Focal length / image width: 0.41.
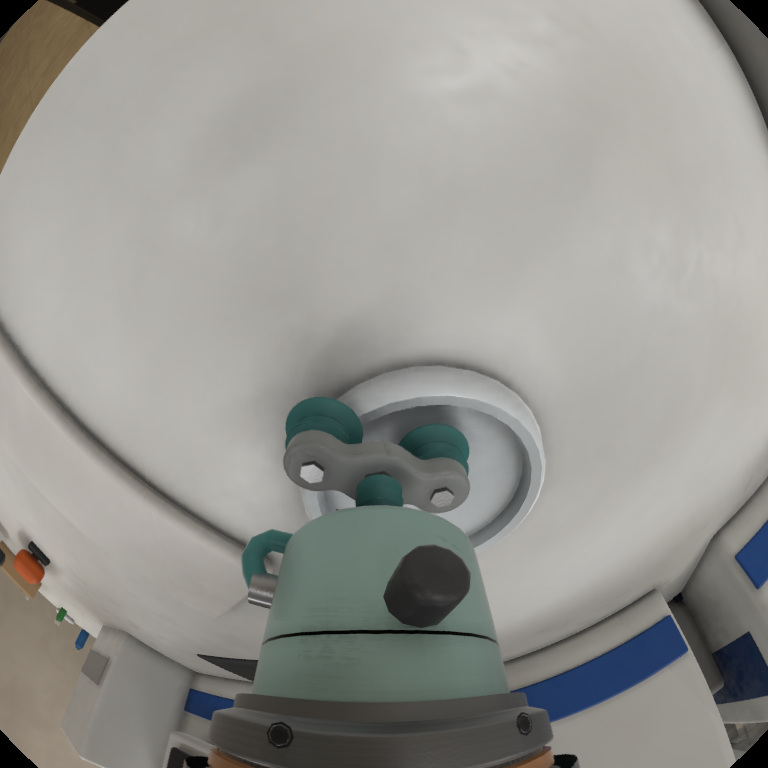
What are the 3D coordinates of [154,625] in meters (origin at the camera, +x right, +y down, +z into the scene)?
(-0.405, 0.426, 0.322)

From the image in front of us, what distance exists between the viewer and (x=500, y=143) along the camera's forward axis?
9.7 cm

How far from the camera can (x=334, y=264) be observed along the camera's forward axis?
119 millimetres

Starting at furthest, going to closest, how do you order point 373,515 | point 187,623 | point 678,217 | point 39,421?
point 187,623 → point 39,421 → point 678,217 → point 373,515

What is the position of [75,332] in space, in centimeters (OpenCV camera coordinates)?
(-19.2, -3.2, 12.4)

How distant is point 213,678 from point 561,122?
1099 millimetres

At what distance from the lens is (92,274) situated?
0.112m

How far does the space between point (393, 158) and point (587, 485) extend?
219mm

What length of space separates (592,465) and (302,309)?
192 millimetres

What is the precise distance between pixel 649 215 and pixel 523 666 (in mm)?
593

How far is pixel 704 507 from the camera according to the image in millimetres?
210

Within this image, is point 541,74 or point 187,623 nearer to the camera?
point 541,74

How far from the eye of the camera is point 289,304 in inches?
4.92

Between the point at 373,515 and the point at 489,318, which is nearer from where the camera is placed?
the point at 373,515

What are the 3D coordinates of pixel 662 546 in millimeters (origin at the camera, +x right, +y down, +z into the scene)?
(334, 195, 230)

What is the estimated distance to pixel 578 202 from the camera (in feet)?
0.345

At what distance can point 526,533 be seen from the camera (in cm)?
18.8

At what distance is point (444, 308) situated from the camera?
12.7cm

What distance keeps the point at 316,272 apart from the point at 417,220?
4.6 cm

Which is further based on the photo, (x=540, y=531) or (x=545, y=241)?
(x=540, y=531)

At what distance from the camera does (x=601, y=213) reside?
10.6 centimetres

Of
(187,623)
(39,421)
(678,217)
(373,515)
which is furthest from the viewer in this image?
(187,623)

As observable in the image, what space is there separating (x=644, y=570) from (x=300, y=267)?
489 millimetres
